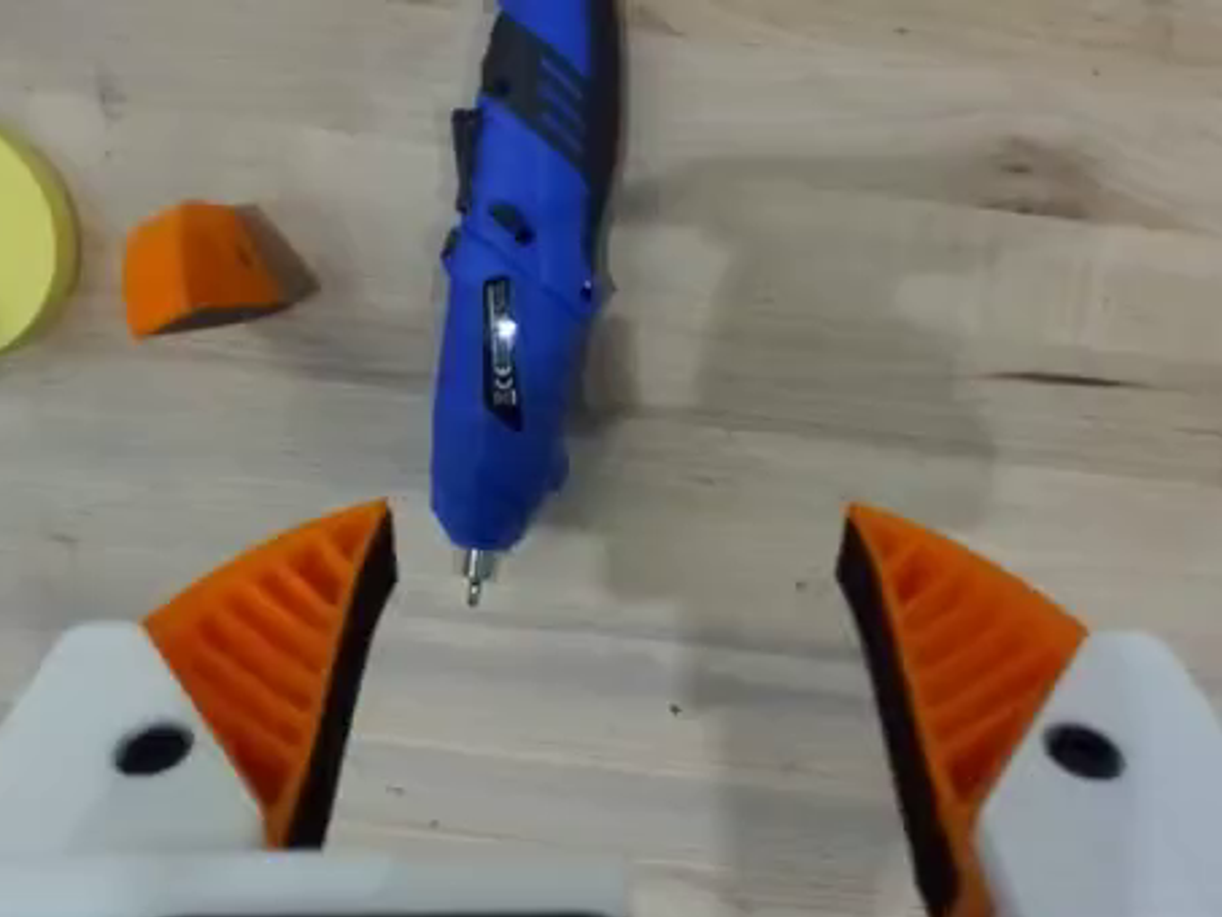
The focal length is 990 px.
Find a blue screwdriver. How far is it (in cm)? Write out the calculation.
Pixel: (540, 122)
Edges: (448, 297), (599, 307)
Size in pixels = √((599 − 448)² + (307 − 297)²) = 151 px
Real size ≈ 5.2 cm
Depth = focal length × real size / size in pixels = 990 × 5.2 / 151 = 34.1 cm
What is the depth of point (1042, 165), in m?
0.357
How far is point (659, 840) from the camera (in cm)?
41.2
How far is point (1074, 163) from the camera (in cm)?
35.7
